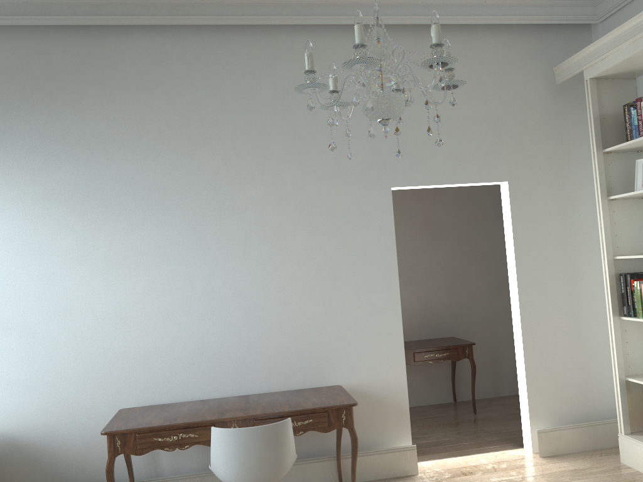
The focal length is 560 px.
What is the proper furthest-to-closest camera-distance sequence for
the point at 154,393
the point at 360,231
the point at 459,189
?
the point at 459,189
the point at 360,231
the point at 154,393

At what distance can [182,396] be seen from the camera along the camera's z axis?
370cm

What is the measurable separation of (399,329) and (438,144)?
2.15m

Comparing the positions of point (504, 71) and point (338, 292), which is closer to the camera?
point (338, 292)

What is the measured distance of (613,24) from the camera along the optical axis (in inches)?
162

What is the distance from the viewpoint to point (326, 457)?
12.3 ft

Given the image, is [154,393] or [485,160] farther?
[485,160]

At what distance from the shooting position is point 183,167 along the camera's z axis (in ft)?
12.4

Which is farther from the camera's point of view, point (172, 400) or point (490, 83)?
point (490, 83)

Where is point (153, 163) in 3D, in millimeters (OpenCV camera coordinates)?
(-1134, -523, 3759)

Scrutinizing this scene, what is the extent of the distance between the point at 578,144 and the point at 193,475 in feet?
12.0

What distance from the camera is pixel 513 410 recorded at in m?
5.22

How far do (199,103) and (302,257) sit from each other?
1275mm

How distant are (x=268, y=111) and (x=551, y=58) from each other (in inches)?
87.7

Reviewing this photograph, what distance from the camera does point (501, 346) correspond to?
5.79 meters

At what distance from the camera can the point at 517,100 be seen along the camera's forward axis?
4211 mm

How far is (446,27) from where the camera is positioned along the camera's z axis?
4.15 metres

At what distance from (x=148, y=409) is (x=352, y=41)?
287 cm

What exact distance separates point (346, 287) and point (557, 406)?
5.95 feet

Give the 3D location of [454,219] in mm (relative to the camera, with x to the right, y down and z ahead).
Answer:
(1387, -225, 5789)

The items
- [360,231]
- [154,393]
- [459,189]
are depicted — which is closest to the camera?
[154,393]

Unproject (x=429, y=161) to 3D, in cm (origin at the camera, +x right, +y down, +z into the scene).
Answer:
(79, -58, 407)

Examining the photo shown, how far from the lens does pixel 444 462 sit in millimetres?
4015
